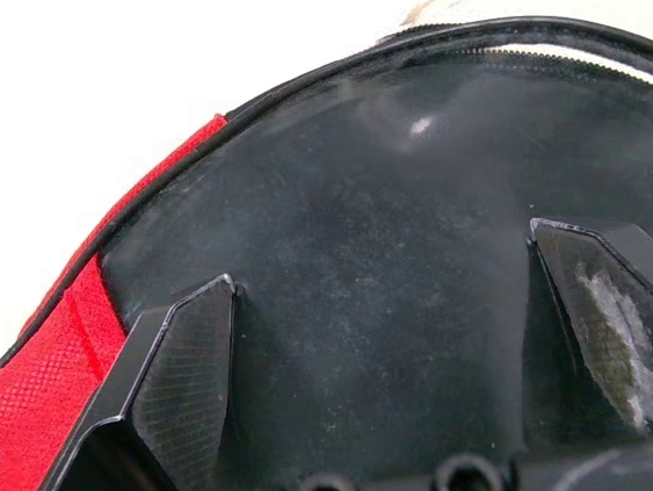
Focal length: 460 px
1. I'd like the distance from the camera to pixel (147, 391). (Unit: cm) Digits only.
6.4
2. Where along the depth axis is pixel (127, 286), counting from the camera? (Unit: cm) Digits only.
11.0
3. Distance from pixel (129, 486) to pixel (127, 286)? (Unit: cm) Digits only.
5.6
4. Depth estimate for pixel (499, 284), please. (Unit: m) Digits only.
0.100
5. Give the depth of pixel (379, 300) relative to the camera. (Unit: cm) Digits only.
10.4
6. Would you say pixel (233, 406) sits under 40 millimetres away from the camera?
No.
